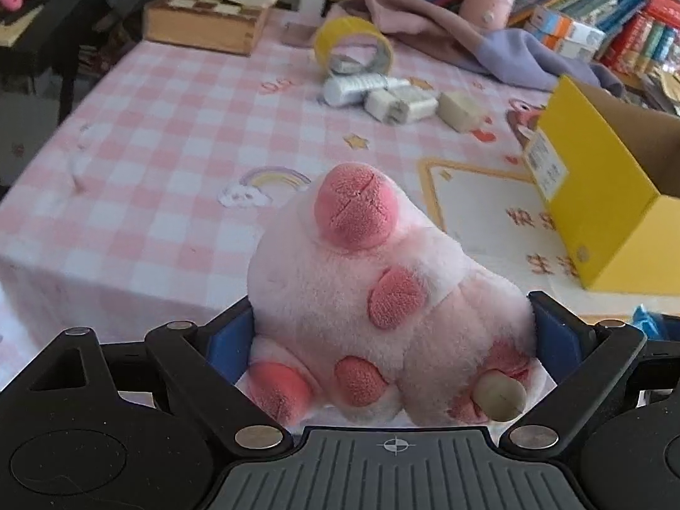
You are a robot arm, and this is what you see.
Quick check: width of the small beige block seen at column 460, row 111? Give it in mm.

62mm

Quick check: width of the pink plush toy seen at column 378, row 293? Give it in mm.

76mm

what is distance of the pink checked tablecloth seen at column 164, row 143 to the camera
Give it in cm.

38.8cm

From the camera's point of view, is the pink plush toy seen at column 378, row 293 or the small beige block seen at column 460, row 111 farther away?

the small beige block

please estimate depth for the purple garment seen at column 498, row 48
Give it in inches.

27.6in

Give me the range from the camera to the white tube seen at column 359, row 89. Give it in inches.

20.4in

